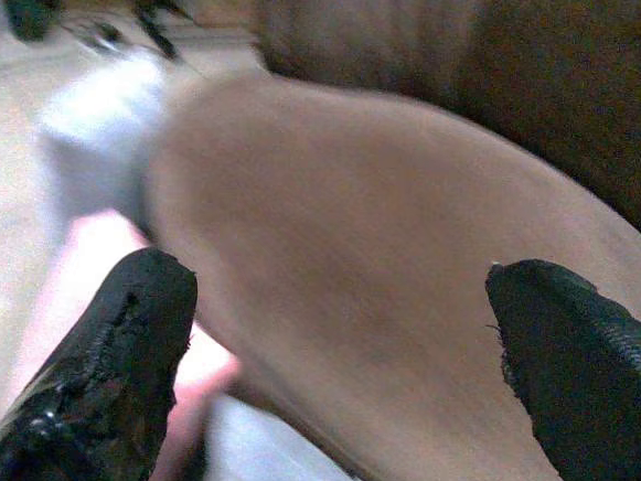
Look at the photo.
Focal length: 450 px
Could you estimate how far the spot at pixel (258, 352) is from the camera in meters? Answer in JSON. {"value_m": 0.341}
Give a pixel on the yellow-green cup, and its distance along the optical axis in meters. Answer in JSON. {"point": null, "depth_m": null}
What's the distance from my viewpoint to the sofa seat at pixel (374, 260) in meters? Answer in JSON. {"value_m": 0.377}
